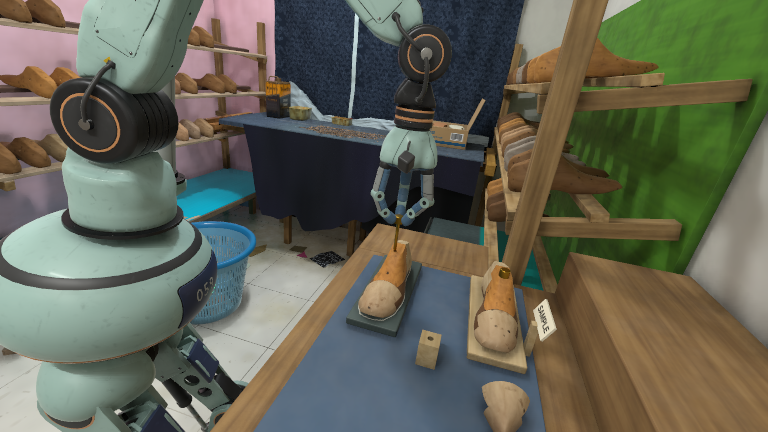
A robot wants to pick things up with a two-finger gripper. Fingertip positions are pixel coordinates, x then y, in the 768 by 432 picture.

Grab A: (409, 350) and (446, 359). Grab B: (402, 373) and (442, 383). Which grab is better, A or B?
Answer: A

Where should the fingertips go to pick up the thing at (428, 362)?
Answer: [[410, 350], [444, 360]]

